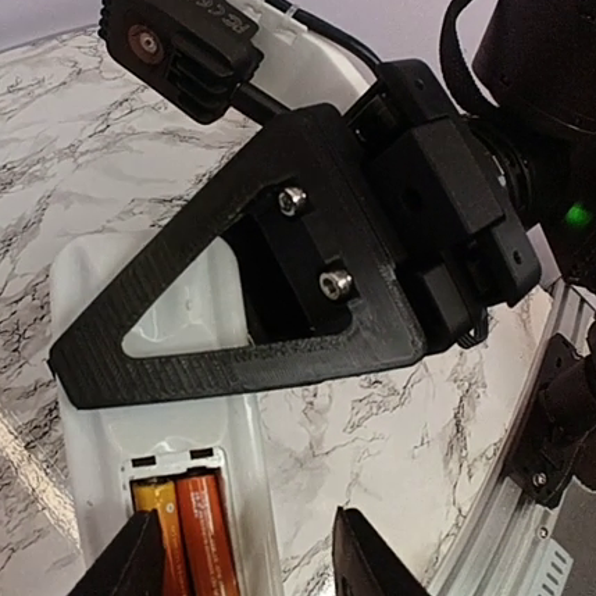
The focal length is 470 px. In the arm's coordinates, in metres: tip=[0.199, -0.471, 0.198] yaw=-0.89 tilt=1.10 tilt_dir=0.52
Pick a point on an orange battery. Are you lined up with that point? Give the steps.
Orange battery: pixel (210, 557)
Spot straight below the gripper: (237, 537)
Offset right in the image ≈ -0.007 m
Offset up in the image ≈ -0.005 m
Image right, in the arm's axes = (cos(yaw), sin(yaw)) = (cos(-0.89), sin(-0.89)) = (0.629, -0.777)
Image up, in the arm's axes = (-sin(yaw), cos(yaw)) = (0.777, 0.629)
Move = offset right · image right + offset up · image up = -0.007 · (0.629, -0.777) + (-0.005) · (0.777, 0.629) = (-0.008, 0.002) m
Target = tip + move = (0.199, -0.471) + (-0.008, 0.002) = (0.191, -0.469) m
Distance to move = √((-0.008)² + 0.002²) = 0.008 m
Lined up (within 0.02 m)? 0.008 < 0.02, so yes
